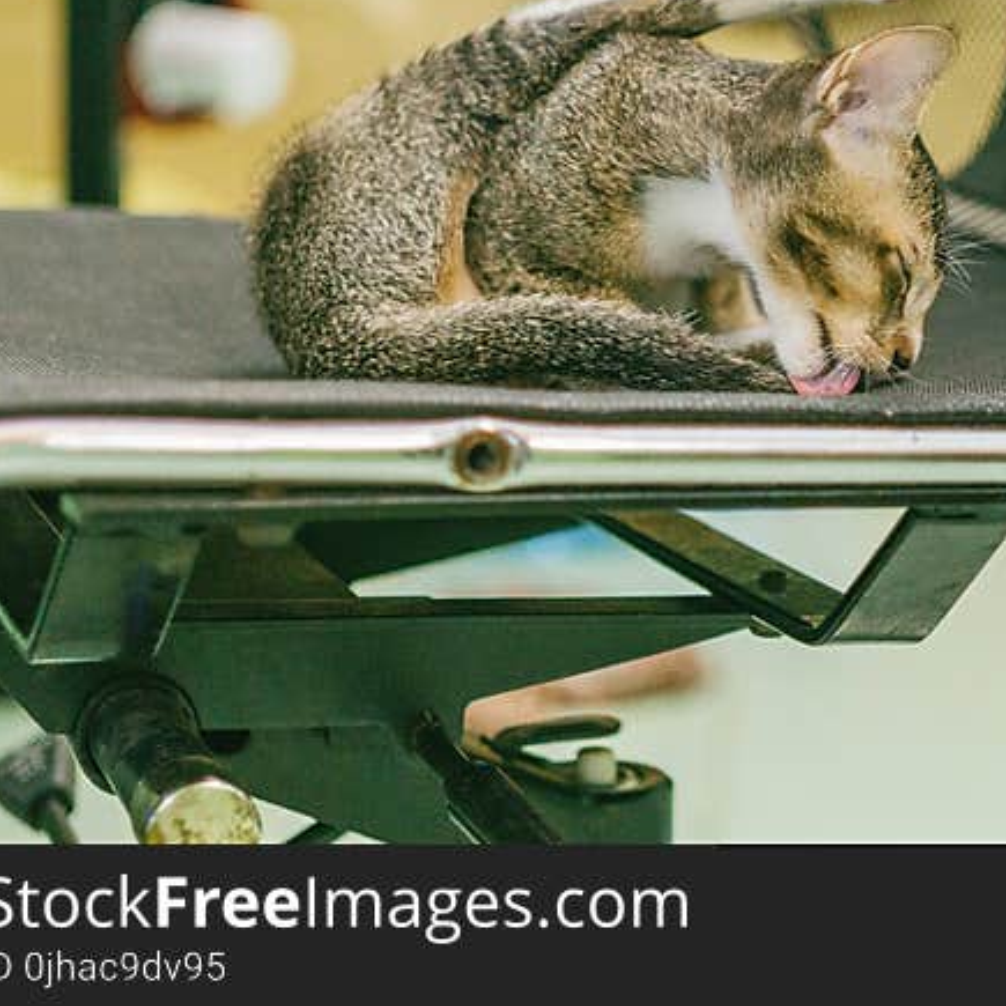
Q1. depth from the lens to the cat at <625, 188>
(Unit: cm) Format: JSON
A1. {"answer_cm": 89.8}

